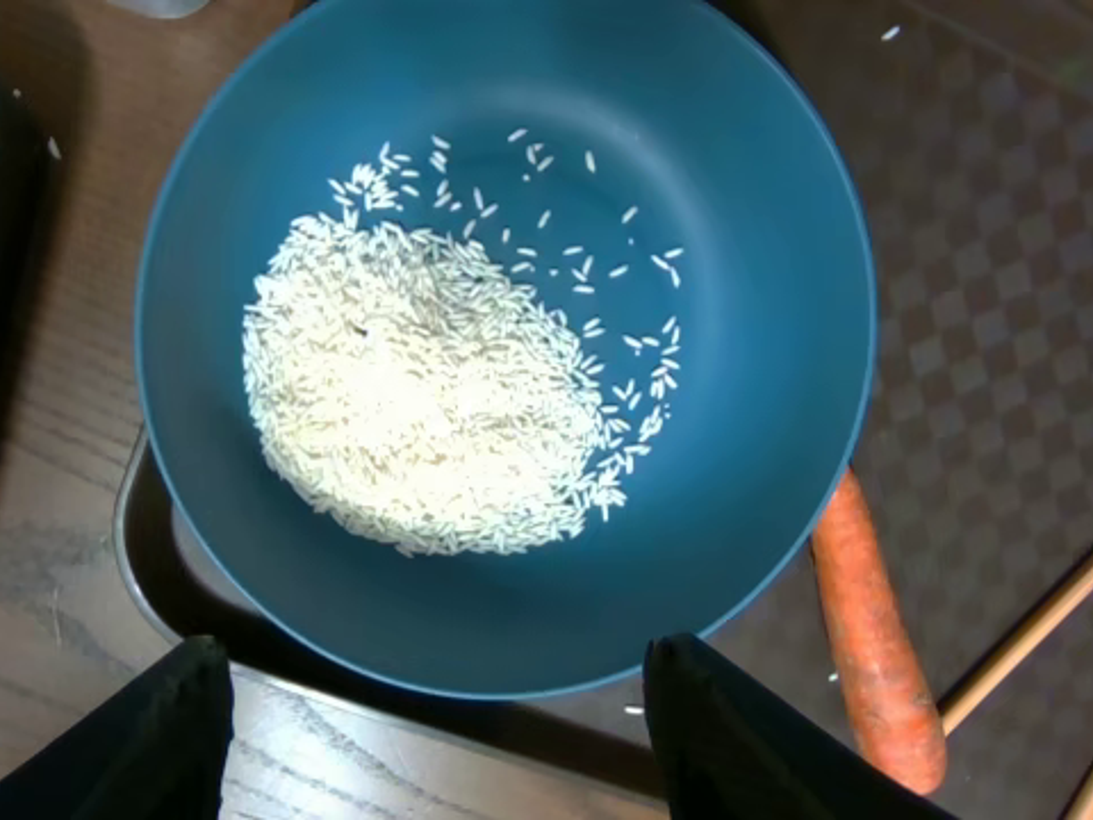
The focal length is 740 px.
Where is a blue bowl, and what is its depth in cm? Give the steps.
Location: (634, 80)
Edge pixels: (137, 349), (870, 349)
Size in the image = 870 - 137 = 733 px
Actual size: about 20.0 cm
Distance from the camera = focal length * actual size / size in the image = 740 * 20.0 / 733 = 20.2 cm
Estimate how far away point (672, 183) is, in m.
0.232
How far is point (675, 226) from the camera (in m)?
0.237
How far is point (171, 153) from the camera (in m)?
0.231
